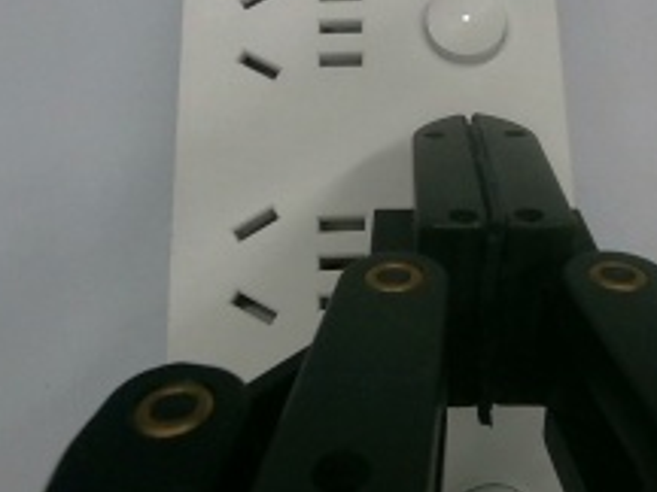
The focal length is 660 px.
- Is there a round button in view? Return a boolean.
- true
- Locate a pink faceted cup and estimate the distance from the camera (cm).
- I can't see the pink faceted cup here.
